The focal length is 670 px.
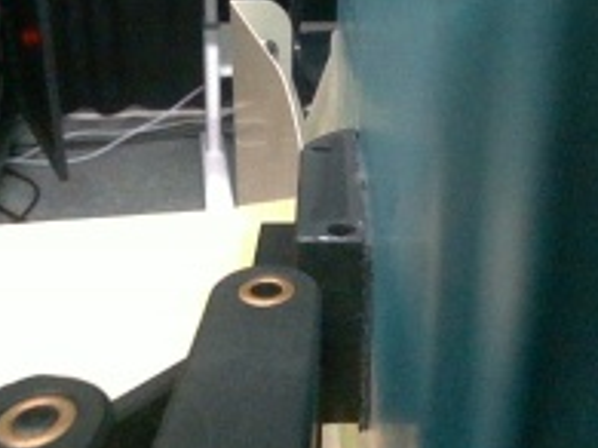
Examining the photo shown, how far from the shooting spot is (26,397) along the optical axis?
0.069 metres

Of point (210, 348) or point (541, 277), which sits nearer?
point (541, 277)

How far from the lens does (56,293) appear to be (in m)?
0.376

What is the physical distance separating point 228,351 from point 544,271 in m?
0.039

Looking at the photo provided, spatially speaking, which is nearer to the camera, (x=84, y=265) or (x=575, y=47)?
(x=575, y=47)

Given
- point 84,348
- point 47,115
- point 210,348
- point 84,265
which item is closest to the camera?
point 210,348

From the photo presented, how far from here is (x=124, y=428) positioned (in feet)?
0.236

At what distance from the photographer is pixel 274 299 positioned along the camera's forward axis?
0.265 ft

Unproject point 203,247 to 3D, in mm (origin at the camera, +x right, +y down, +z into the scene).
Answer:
(-58, 14, 419)

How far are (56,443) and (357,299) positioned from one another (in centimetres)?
4.4

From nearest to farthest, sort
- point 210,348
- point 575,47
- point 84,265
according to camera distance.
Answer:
point 575,47 < point 210,348 < point 84,265

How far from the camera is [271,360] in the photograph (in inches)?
2.78

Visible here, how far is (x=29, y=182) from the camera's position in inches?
67.32

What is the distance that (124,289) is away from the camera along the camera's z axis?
0.379 m

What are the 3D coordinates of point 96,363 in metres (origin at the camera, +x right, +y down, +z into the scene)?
(-0.096, 0.066, 0.327)

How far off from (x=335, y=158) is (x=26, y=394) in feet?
0.211

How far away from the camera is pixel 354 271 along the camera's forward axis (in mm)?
92

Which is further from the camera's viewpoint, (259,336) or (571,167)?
(259,336)

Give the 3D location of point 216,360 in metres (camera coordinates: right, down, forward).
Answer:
(-0.008, 0.014, 0.070)

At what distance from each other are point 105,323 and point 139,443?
11.51 inches

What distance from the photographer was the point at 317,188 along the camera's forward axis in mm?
104

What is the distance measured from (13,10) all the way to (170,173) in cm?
57.2

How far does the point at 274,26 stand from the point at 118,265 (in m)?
0.200
